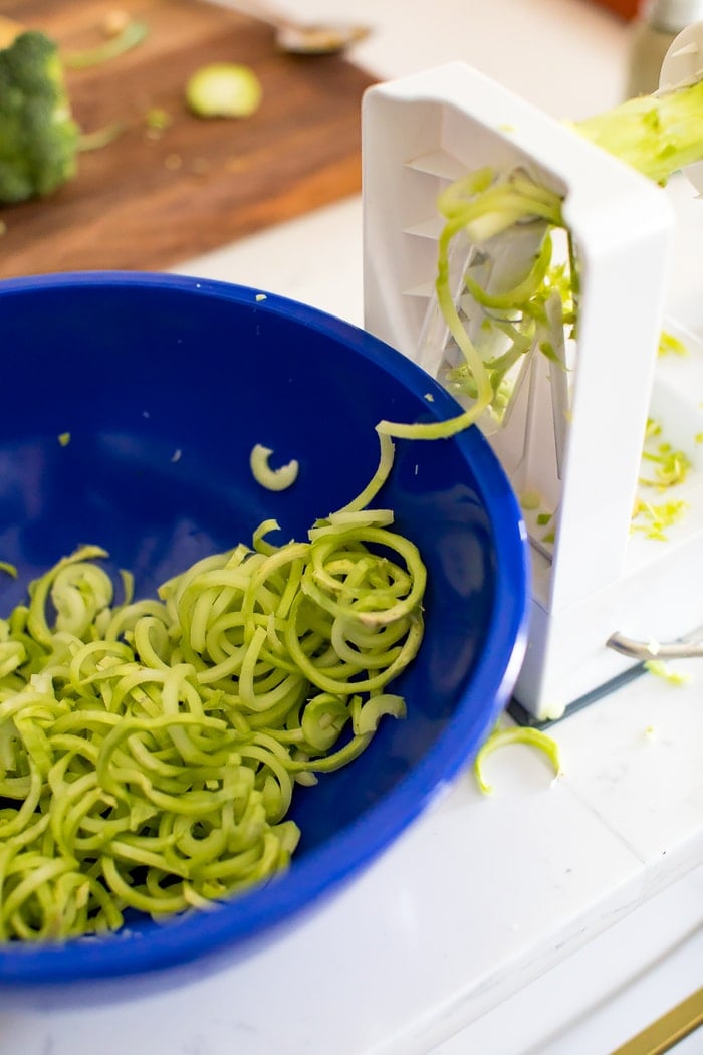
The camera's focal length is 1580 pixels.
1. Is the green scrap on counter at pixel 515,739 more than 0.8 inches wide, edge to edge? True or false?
true
